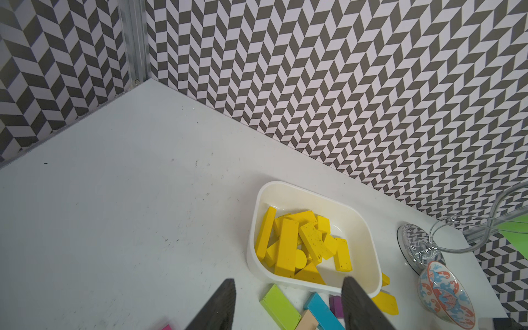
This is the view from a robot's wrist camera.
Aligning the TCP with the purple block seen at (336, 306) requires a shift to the right.
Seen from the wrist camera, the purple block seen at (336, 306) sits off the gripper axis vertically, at 24.4 centimetres down.
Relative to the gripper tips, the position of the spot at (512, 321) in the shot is lower.
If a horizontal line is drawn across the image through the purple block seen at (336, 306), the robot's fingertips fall above it.
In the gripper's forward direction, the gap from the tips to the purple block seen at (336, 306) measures 12.8 centimetres.
